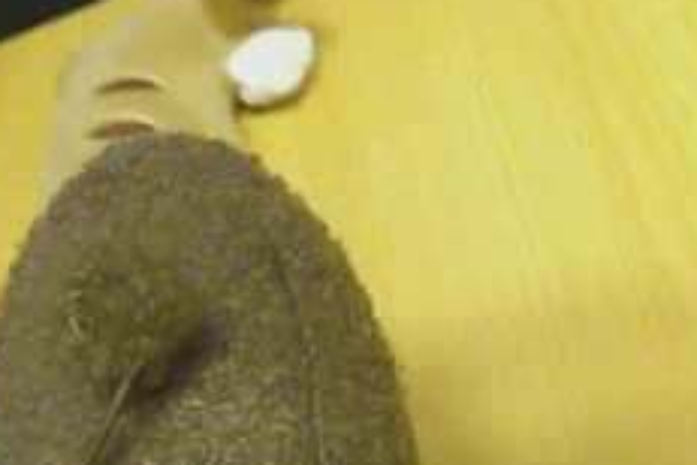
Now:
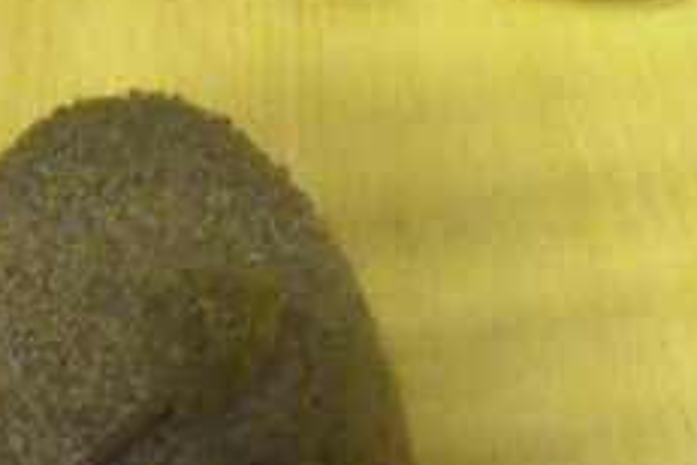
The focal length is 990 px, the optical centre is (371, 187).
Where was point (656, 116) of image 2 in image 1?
out of view
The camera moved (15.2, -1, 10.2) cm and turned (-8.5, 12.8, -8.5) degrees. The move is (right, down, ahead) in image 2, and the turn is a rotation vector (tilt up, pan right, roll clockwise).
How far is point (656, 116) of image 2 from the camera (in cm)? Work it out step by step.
Same point in image 1: out of view, so can't triangulate
Depth ≈ 27.5 cm
